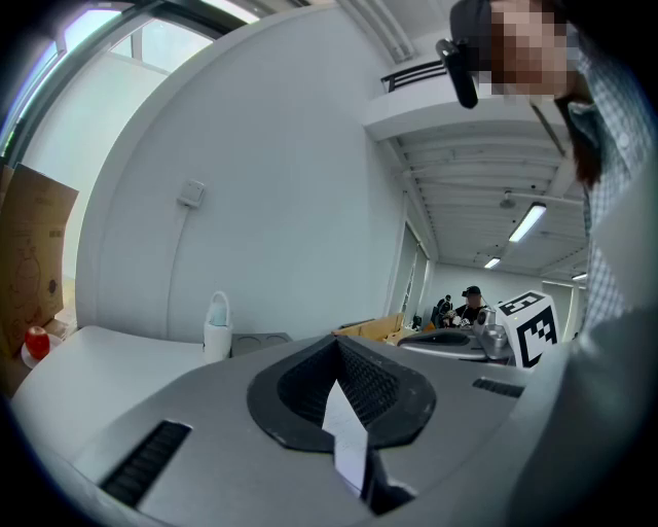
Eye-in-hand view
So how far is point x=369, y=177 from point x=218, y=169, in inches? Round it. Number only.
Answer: 44
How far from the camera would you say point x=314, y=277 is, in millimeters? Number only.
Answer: 889
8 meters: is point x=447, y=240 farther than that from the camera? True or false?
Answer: False.
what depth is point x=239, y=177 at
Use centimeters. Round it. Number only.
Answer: 52
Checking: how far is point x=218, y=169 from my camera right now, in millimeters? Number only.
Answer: 457
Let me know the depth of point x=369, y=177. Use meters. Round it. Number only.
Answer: 1.21
